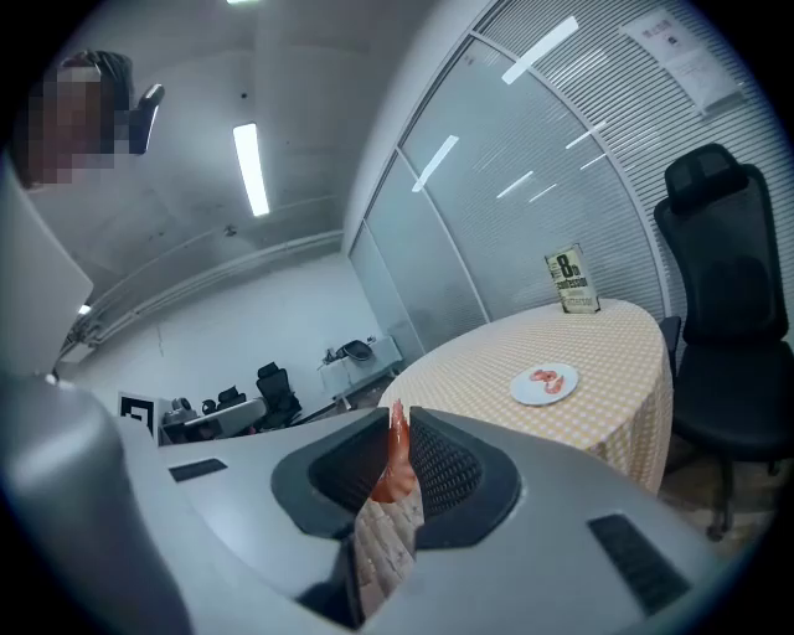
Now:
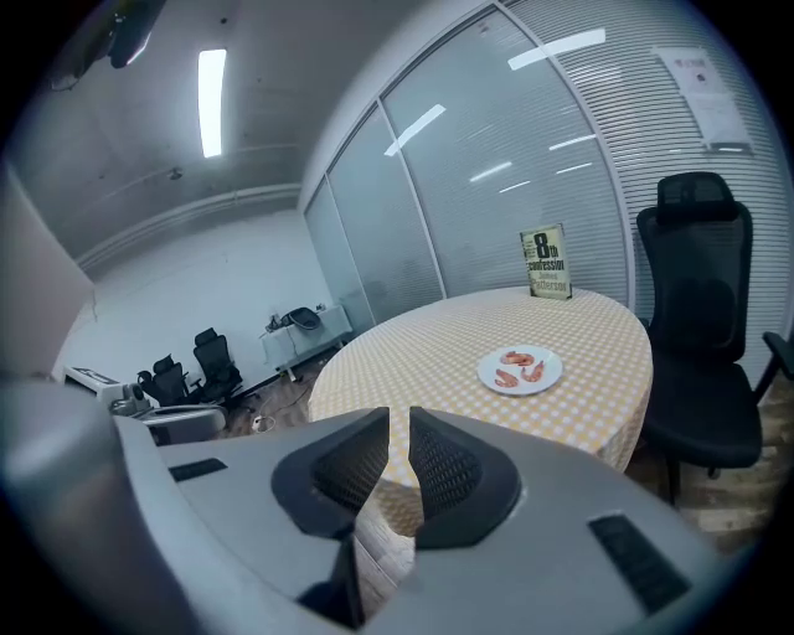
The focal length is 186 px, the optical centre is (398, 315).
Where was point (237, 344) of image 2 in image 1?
[297, 376]
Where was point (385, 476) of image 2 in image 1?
hidden
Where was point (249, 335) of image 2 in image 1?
[308, 368]
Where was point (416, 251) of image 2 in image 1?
[455, 280]
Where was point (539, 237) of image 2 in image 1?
[561, 258]
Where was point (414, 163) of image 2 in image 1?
[438, 196]
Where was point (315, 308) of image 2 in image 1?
[366, 340]
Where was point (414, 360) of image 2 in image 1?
[460, 383]
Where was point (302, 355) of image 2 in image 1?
[356, 384]
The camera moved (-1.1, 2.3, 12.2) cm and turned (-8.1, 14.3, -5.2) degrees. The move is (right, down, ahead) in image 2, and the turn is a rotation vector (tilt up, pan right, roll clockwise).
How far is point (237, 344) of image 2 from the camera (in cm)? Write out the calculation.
In image 1: (297, 376)
Lens distortion: too large to triangulate
Estimated depth ≈ 219.8 cm
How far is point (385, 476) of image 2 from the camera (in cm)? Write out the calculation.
In image 1: hidden, so can't triangulate
Estimated depth ≈ 19.9 cm
